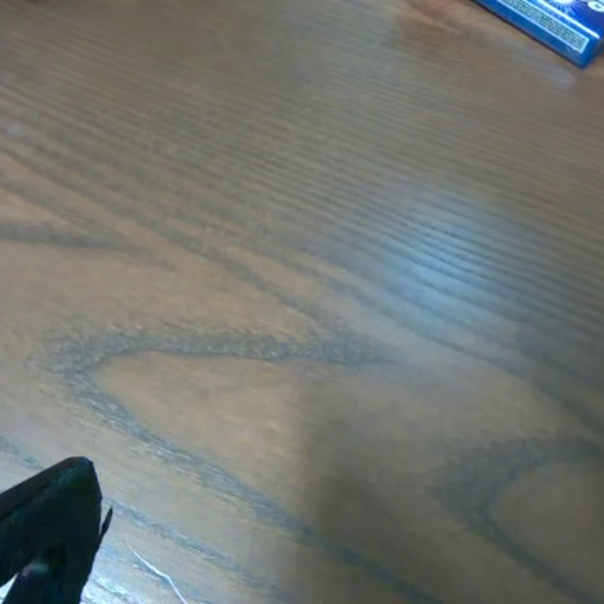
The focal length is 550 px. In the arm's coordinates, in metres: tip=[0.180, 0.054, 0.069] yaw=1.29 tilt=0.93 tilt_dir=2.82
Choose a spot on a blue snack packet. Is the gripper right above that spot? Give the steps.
Blue snack packet: at (574, 26)
Spot straight below the gripper: (340, 540)
Offset right in the image ≈ 0.105 m
Offset up in the image ≈ 0.223 m
Image right, in the arm's axes = (cos(yaw), sin(yaw)) = (cos(1.29), sin(1.29)) = (0.277, 0.961)
Image up, in the arm's axes = (-sin(yaw), cos(yaw)) = (-0.961, 0.277)
Move = offset right × image right + offset up × image up = 0.105 × (0.277, 0.961) + 0.223 × (-0.961, 0.277) = (-0.185, 0.163) m
Target = tip + move = (0.180, 0.054) + (-0.185, 0.163) = (-0.005, 0.217) m
Length of the move = √((-0.185)² + 0.163²) = 0.247 m
Lined up (within 0.02 m)? 0.247 ≥ 0.02, so no
